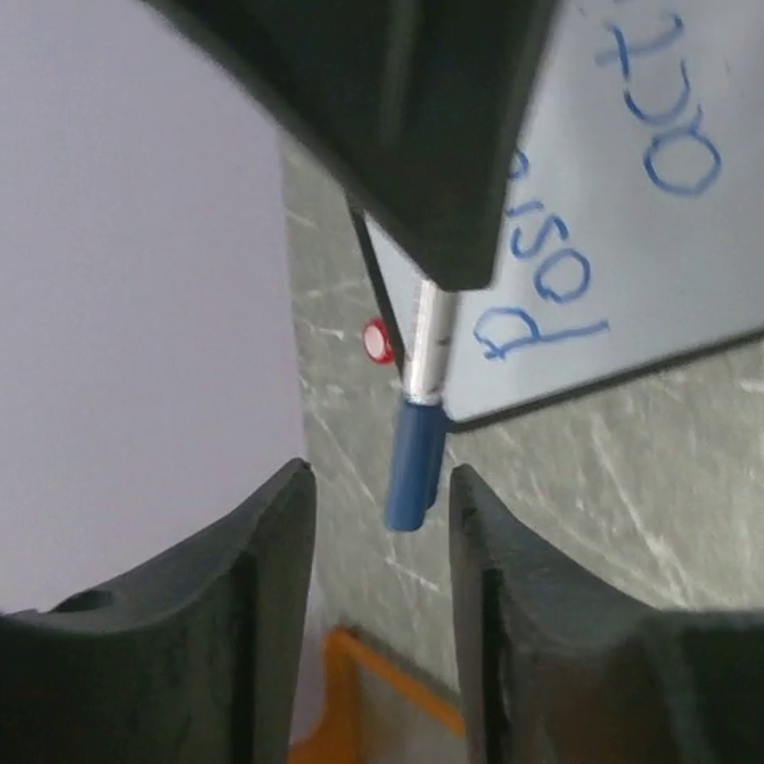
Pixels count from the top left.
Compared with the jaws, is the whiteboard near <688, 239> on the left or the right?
That's right.
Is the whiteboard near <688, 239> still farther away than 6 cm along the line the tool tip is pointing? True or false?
True.
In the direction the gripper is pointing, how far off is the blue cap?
About 1.7 cm along the axis.
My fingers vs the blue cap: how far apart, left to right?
Just about 0.8 cm right.
